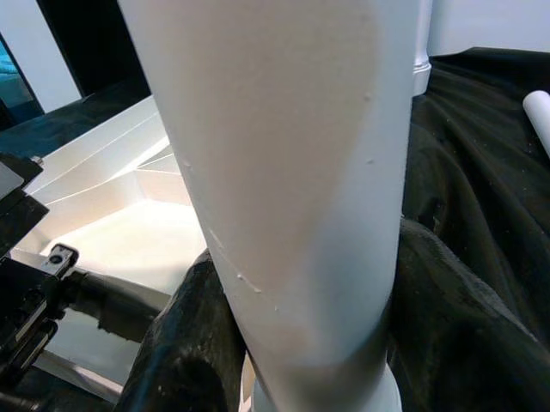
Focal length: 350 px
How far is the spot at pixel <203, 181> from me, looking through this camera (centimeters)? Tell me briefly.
5.3 cm or so.

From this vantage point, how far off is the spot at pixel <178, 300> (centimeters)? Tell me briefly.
I'd say 6.3 cm.

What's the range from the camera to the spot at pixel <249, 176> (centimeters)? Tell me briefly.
5.1 cm.

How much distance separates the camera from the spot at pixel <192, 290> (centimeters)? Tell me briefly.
Its depth is about 6.4 cm.

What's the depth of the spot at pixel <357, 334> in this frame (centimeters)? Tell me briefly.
Around 6.3 cm.

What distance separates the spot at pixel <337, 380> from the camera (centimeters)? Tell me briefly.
The depth is 6.7 cm.

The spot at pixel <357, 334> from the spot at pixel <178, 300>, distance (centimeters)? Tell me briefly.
3.3 cm

